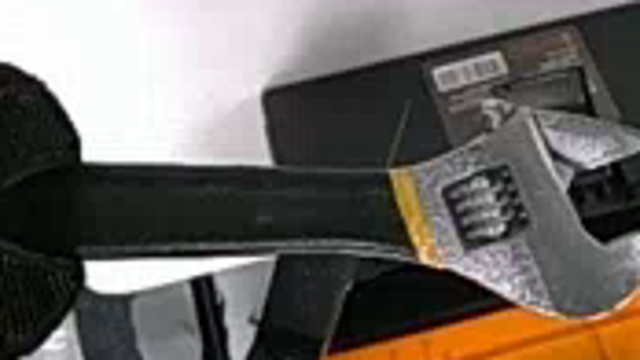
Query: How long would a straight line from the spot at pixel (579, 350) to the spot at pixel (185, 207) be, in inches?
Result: Around 22 inches.
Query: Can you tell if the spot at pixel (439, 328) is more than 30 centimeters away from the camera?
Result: Yes
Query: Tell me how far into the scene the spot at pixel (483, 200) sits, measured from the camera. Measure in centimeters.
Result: 18 centimeters.
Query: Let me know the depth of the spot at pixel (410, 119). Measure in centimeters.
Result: The depth is 51 centimeters.
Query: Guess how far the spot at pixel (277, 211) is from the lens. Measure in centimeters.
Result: Around 18 centimeters.
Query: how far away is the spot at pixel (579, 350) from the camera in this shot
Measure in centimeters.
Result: Maybe 65 centimeters.
